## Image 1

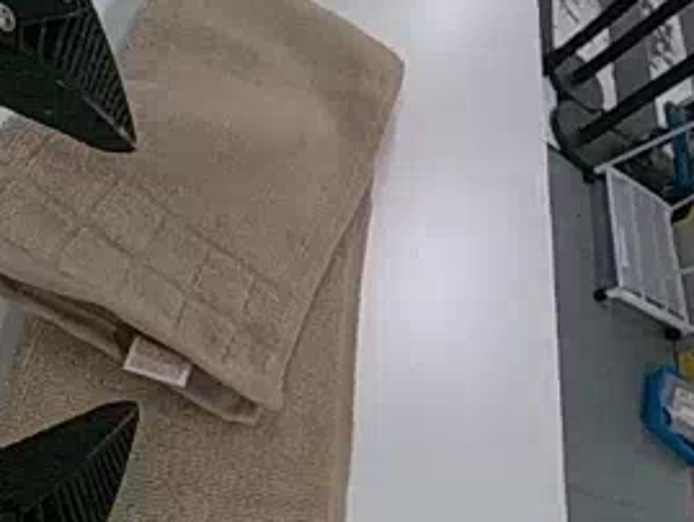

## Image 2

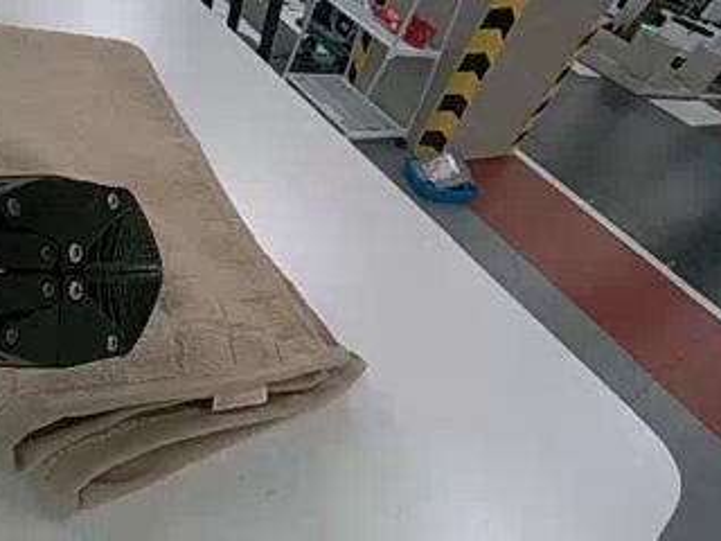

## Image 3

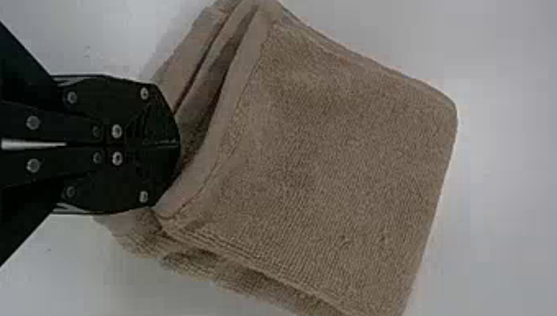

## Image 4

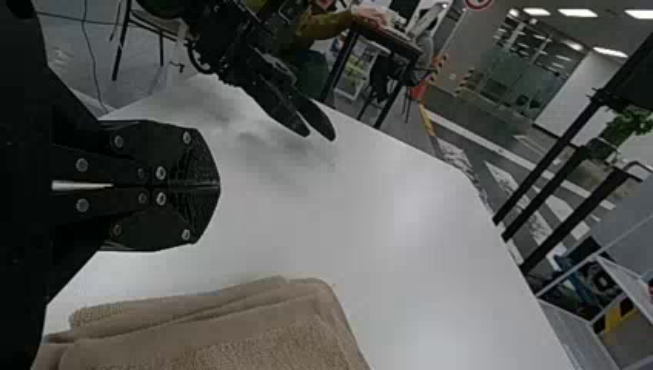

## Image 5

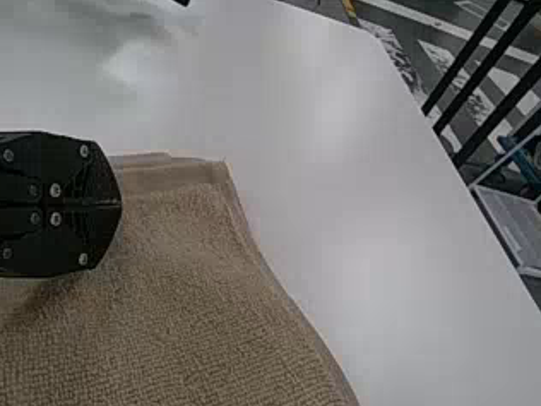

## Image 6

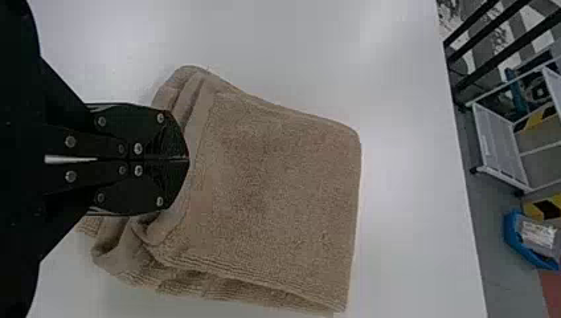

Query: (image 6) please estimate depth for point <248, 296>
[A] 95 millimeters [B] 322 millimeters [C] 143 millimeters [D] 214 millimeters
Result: [D]
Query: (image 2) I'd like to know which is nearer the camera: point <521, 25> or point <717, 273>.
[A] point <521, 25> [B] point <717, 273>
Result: [A]
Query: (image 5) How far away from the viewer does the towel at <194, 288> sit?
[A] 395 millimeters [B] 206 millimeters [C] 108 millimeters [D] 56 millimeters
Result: [B]
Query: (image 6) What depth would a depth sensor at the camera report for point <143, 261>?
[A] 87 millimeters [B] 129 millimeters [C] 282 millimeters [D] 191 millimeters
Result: [D]
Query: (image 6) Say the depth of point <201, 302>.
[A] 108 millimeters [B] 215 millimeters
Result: [B]
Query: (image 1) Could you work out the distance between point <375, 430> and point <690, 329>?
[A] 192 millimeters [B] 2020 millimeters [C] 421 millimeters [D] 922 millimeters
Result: [B]
